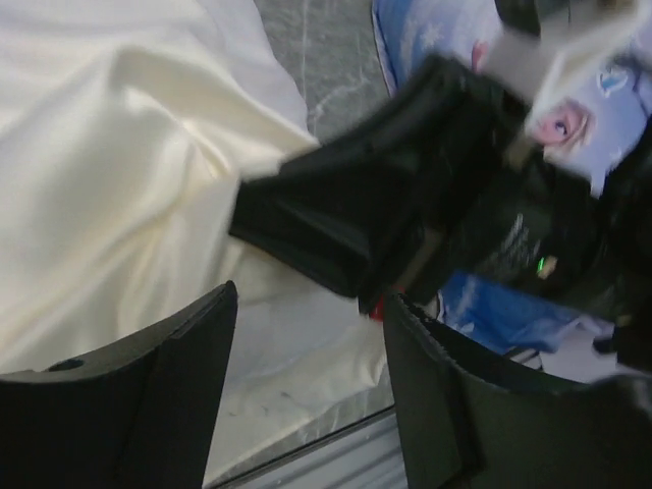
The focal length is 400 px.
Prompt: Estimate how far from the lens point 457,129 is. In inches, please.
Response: Approximately 5.2in.

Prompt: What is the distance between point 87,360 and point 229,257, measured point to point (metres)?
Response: Approximately 0.108m.

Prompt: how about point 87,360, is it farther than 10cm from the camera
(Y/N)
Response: N.

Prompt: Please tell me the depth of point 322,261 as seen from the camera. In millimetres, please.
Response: Approximately 177mm.

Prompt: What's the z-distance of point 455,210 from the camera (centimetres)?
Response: Approximately 14.5cm.

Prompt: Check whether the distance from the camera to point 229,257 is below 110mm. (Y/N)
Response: N.

